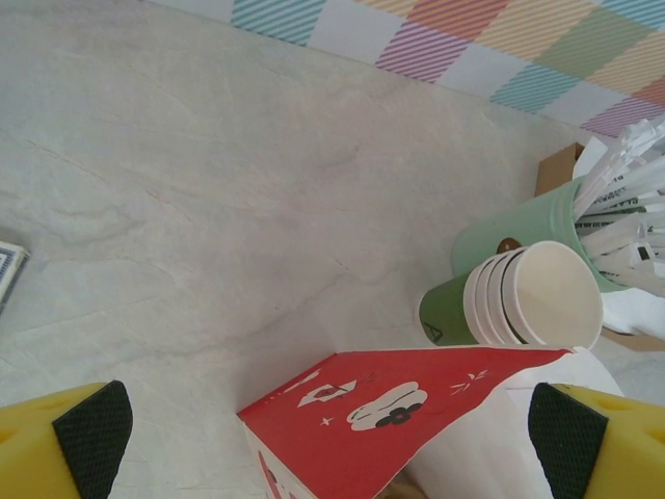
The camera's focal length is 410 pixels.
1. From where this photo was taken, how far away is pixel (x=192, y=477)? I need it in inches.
12.9 in
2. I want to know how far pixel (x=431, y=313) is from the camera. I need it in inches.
15.8 in
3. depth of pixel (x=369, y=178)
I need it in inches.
18.2 in
